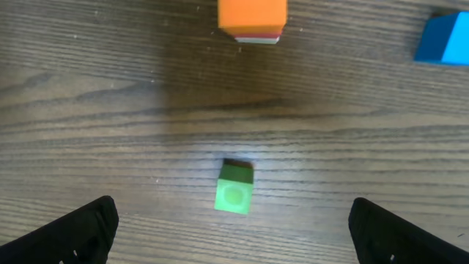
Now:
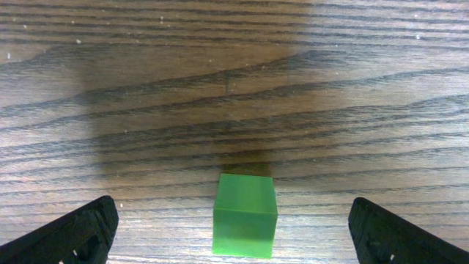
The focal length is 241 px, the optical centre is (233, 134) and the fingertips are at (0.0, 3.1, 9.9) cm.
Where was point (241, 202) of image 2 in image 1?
[234, 178]
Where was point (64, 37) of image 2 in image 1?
[145, 78]
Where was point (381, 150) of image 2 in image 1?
[318, 157]
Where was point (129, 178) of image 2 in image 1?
[165, 163]
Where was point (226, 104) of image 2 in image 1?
[230, 123]
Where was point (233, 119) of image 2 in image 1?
[233, 131]
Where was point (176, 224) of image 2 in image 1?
[191, 196]
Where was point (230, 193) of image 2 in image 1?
[228, 173]
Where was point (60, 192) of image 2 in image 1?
[119, 169]
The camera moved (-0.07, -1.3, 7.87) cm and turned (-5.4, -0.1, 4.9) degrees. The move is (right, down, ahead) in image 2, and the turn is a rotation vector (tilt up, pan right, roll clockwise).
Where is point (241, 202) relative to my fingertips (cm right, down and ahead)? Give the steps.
Match in image 1: (234, 178)
Lens distortion: small
Corrected for the turn = (234, 178) rotated by (5.4, 0.1, -4.9) degrees = (237, 155)
Parallax in y = 155 − 202 = -47 px
Pixels from centre = 155 − 134 = 21 px
Depth = (focal length × move down − pixels from centre × move ahead) / parallax = (241 × (-1.3) − 21 × 7.87) / (-47) = (-313.3 − 165.27) / (-47) = -478.57 / (-47) = 10.2 cm
Right of the camera = (x − centre x) × depth / focal length = (241 − 233) × 10.2 / 241 = 0.3 cm
Down from the camera = (y − centre y) × depth / focal length = (202 − 134) × 10.2 / 241 = 2.9 cm
From the fingertips = (right, down, depth) − fingertips = (0.3, 2.9, 10.2) − (0.0, 3.1, 9.9) = (0.3, -0.2, 0.3) cm
Between the fingers? yes
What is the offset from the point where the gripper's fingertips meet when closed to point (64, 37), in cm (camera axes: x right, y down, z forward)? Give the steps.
Match in image 1: (145, 78)
Lens distortion: small
Corrected for the turn = (145, 78) rotated by (5.4, 0.1, -4.9) degrees = (138, 62)
Parallax in x = 138 − 64 = 74 px
Pixels from centre = 138 − 233 = -95 px
Depth = (focal length × move right − pixels from centre × move ahead) / parallax = (241 × (-0.07) − (-95) × 7.87) / 74 = (-16.87 − (-747.65)) / 74 = 730.78 / 74 = 9.9 cm
Right of the camera = (x − centre x) × depth / focal length = (64 − 233) × 9.9 / 241 = -6.9 cm
Down from the camera = (y − centre y) × depth / focal length = (37 − 134) × 9.9 / 241 = -4.0 cm
From the fingertips = (right, down, depth) − fingertips = (-6.9, -4.0, 9.9) − (0.0, 3.1, 9.9) = (-6.9, -7.1, 0.0) cm
Between the fingers? no
